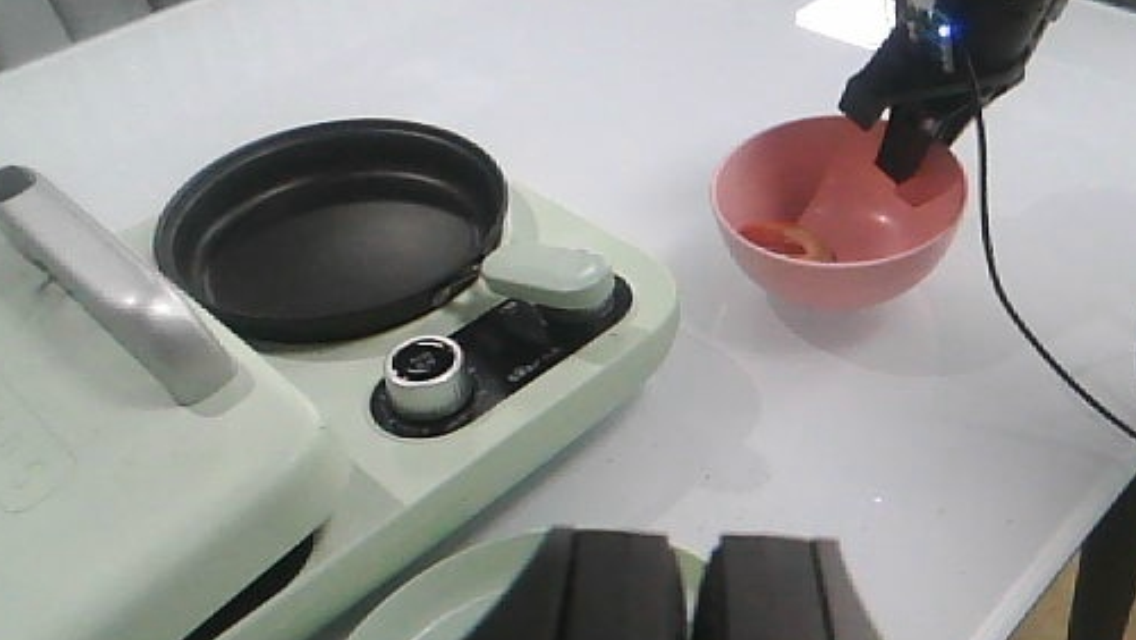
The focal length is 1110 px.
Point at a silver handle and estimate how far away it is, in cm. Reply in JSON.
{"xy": [121, 291], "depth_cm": 38.4}
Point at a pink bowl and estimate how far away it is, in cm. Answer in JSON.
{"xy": [772, 194], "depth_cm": 61.5}
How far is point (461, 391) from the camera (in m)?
0.46
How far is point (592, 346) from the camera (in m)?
0.49
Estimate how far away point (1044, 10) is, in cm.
51.0
